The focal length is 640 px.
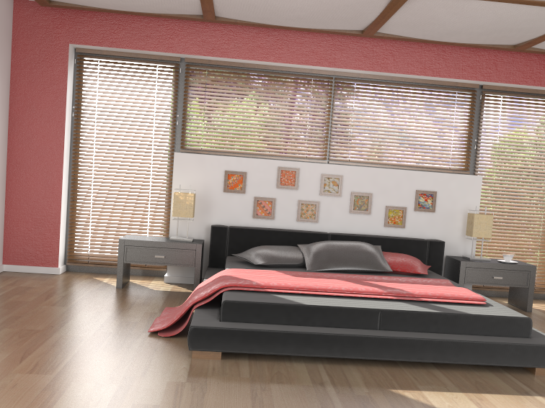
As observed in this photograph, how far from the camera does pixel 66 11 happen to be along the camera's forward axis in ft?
19.2

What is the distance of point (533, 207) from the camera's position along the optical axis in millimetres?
6354

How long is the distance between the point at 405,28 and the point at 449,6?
739mm

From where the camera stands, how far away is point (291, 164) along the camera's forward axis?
5.92 meters

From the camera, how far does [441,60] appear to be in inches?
239

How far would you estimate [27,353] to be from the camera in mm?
3391

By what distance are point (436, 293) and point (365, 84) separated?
8.98 feet

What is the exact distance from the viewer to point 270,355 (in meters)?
3.66

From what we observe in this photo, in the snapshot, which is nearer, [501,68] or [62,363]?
[62,363]

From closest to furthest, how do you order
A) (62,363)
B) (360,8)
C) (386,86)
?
(62,363)
(360,8)
(386,86)

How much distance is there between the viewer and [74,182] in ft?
20.0

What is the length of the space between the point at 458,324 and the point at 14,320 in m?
2.76

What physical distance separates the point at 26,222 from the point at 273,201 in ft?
7.44

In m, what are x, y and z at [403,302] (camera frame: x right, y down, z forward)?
(0.82, 0.62, 3.96)

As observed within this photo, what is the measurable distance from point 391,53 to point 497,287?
256 centimetres

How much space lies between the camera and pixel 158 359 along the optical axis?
11.3 ft

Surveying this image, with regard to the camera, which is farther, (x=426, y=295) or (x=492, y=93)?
(x=492, y=93)

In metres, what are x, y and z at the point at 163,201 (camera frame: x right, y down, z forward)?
(-1.04, -0.02, 6.14)

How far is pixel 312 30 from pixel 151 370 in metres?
3.58

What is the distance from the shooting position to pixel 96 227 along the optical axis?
20.3 ft

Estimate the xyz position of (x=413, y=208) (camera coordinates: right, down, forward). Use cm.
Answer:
(133, 4, 601)

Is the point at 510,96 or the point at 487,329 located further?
the point at 510,96

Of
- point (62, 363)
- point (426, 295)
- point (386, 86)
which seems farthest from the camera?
point (386, 86)
